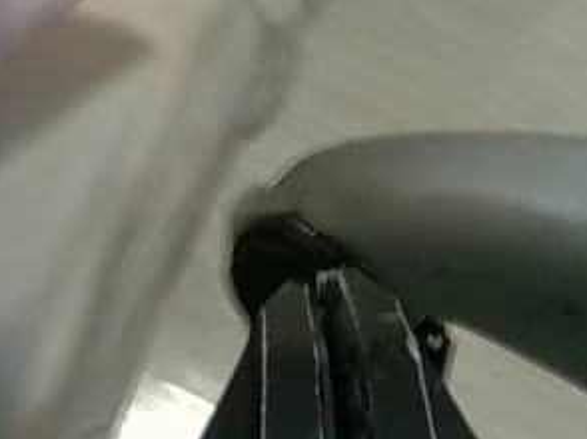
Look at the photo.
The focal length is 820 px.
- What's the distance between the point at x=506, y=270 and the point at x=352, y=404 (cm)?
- 21 centimetres
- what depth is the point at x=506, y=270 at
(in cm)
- 28 centimetres
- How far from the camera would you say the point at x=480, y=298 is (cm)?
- 29 centimetres
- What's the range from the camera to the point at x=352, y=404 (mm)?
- 79 millimetres
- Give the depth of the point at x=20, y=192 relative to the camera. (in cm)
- 18 centimetres
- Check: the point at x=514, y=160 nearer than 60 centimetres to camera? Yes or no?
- yes
